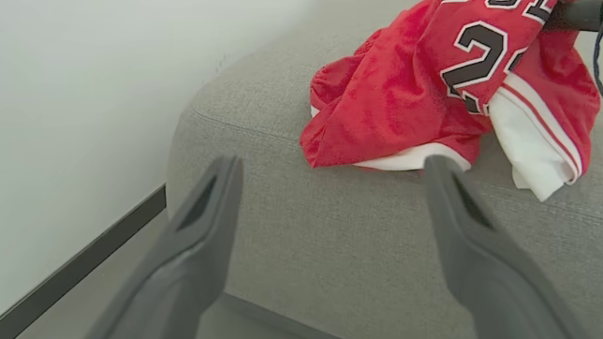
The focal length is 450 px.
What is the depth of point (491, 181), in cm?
38.6
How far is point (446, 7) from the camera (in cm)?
37.6
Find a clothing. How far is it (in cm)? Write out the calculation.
Location: (457, 75)
Endpoints: (343, 59), (597, 94)
Size in the image = √((597 - 343)² + (94 - 59)²) = 256 px
True size ≈ 21.8 cm
Distance from the camera = focal length · true size / size in the image = 450 · 21.8 / 256 = 38.3 cm
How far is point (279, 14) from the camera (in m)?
1.097
